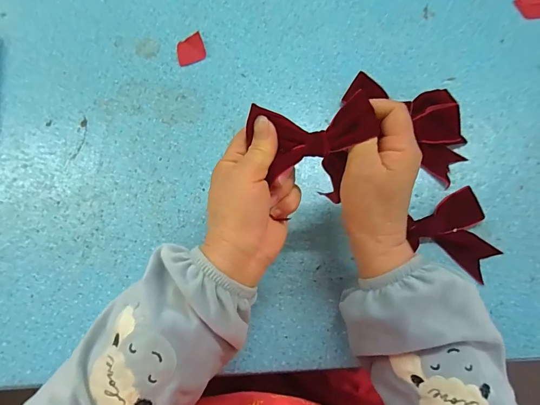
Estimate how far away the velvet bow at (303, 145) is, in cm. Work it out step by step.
Edge pixels: (245, 132), (380, 132)
Actual span ≈ 10.4 cm
Span in the image = 380 - 245 = 135 px
Focal length ≈ 360 px
Distance from the camera = focal length * actual span / span in the image = 360 * 10.4 / 135 = 27.7 cm
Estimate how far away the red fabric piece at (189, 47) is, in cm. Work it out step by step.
Edge pixels: (176, 55), (204, 44)
Actual span ≈ 3.6 cm
Span in the image = sqrt((204 - 176)^2 + (55 - 44)^2) = 30 px
Distance from the camera = focal length * actual span / span in the image = 360 * 3.6 / 30 = 43.2 cm
